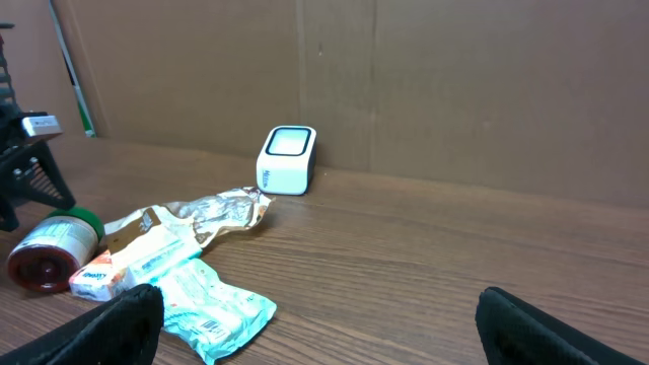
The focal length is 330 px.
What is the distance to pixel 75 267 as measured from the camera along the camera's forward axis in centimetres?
35.8

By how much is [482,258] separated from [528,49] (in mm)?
314

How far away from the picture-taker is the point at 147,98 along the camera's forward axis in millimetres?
808

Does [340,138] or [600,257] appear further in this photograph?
[340,138]

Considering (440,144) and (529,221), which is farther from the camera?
(440,144)

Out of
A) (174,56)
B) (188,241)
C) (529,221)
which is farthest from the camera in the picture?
(174,56)

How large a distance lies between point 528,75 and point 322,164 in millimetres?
386

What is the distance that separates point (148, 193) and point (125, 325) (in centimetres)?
57.3

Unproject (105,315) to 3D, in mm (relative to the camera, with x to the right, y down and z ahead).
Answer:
(-48, 30, 72)

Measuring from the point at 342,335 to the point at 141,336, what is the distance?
0.827 ft

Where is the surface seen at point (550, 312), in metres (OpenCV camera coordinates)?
(0.226, 0.130, 0.322)

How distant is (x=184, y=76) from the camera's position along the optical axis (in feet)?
2.419

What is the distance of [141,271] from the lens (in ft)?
1.095

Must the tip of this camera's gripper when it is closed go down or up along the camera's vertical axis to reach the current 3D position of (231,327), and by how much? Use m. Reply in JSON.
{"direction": "down", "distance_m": 0.093}

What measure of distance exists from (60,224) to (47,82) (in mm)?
757

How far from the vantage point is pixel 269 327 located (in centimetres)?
31.4

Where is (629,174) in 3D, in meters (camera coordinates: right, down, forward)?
(0.464, -0.009, 0.492)

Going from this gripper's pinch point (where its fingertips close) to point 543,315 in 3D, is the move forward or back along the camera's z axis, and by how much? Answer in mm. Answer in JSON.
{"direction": "back", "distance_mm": 22}

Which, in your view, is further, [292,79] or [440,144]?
[292,79]

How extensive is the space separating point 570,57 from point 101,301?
67.0 centimetres

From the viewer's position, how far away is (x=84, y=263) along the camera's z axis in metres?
0.372

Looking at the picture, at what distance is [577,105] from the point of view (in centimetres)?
48.1

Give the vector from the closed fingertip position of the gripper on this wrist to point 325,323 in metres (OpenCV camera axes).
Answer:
(0.003, 0.104, 0.223)

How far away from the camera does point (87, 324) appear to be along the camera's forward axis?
0.223ft

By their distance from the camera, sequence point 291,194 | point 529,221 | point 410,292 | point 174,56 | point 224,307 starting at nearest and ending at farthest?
point 224,307
point 410,292
point 529,221
point 291,194
point 174,56

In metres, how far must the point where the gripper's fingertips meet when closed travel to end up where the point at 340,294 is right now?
0.273

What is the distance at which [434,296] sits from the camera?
1.136 ft
